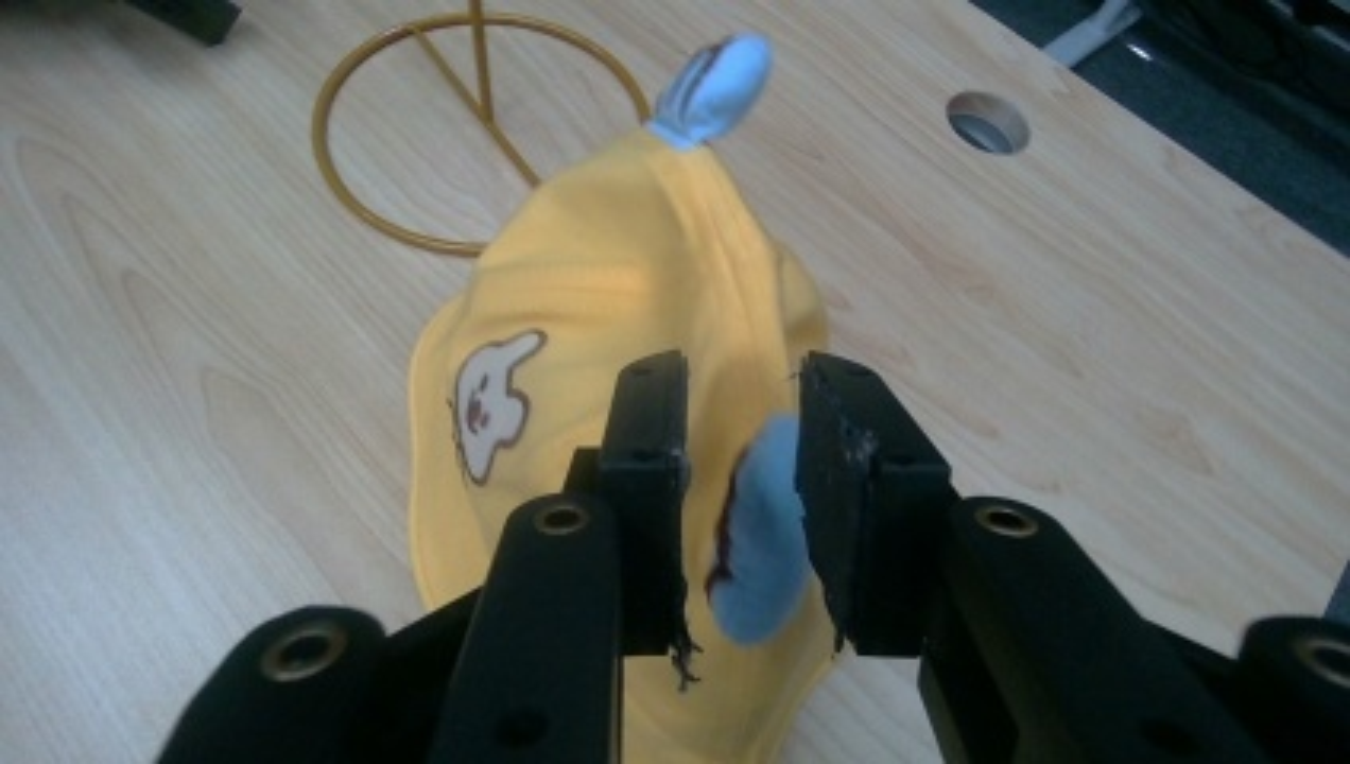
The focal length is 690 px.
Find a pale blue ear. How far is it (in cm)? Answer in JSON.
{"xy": [711, 97], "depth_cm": 17.3}
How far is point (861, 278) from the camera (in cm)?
32.8
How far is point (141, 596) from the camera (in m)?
0.227
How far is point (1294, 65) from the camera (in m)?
1.517
